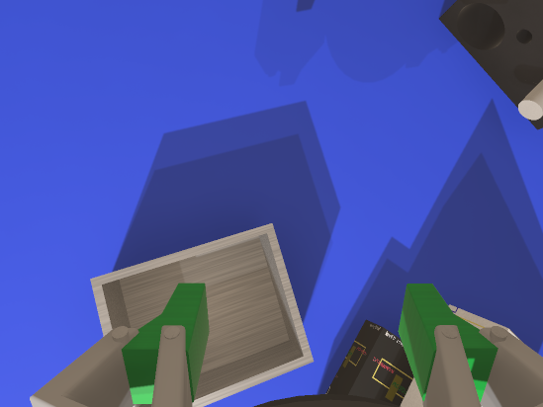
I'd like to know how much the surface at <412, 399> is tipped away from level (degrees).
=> 66 degrees
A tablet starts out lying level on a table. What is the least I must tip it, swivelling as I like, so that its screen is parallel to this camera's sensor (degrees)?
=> 11 degrees
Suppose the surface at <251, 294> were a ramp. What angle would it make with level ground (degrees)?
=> 0 degrees
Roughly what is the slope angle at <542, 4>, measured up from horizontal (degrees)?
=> 90 degrees
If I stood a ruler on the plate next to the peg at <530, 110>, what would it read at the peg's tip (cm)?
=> 3.4 cm
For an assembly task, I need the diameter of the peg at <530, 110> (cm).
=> 1.6 cm
